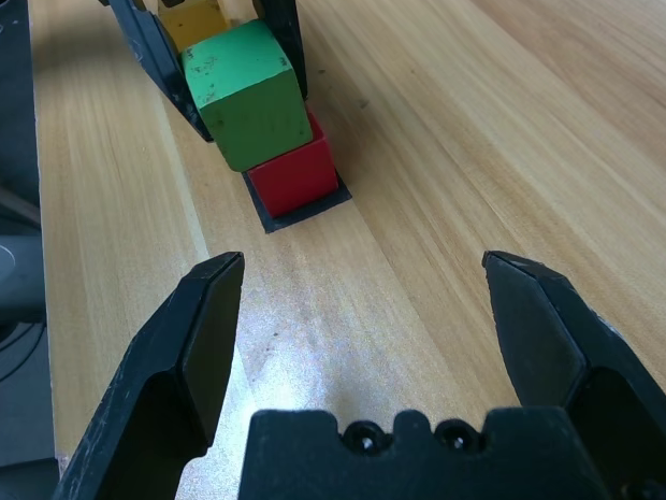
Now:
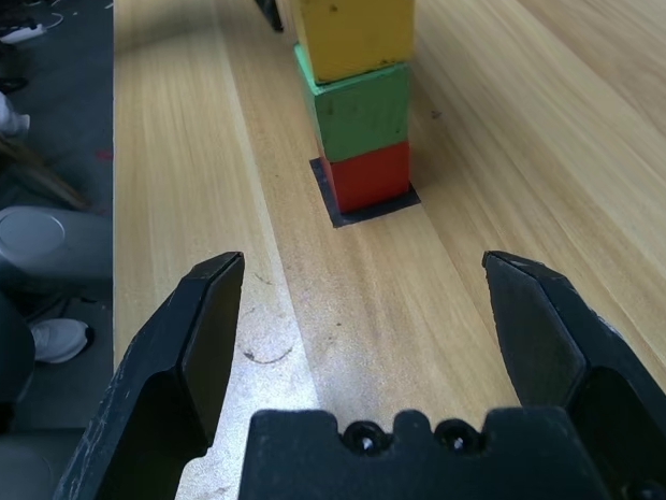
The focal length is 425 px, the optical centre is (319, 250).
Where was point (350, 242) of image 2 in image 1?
[283, 247]
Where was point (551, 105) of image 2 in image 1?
[478, 82]
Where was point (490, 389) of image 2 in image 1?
[428, 385]
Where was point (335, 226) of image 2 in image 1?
[267, 232]
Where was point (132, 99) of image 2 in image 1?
[55, 118]
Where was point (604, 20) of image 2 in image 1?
out of view
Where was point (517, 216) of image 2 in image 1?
[448, 202]
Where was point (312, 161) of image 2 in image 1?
hidden
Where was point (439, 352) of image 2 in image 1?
[376, 352]
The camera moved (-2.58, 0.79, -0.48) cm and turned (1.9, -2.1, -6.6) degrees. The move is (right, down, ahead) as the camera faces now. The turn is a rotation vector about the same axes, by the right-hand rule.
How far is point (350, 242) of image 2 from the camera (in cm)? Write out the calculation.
Same point in image 1: (283, 247)
Lens distortion: small
Without the rotation = (283, 247) rotated by (-1.9, 2.1, 6.6) degrees = (298, 258)
Disparity in x = 298 − 350 = -52 px
Pixels from centre = 298 − 319 = -21 px
Depth = (focal length × move right − pixels from centre × move ahead) / disparity = (425 × (-2.58) − (-21) × (-0.48)) / (-52) = (-1096.5 − 10.08) / (-52) = -1106.58 / (-52) = 21.3 cm
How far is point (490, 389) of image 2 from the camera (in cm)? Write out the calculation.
Same point in image 1: (428, 385)
Lens distortion: small
Without the rotation = (428, 385) rotated by (-1.9, 2.1, 6.6) degrees = (429, 415)
Disparity in x = 429 − 490 = -61 px
Pixels from centre = 429 − 319 = 110 px
Depth = (focal length × move right − pixels from centre × move ahead) / disparity = (425 × (-2.58) − 110 × (-0.48)) / (-61) = (-1096.5 − (-52.8)) / (-61) = -1043.7 / (-61) = 17.1 cm
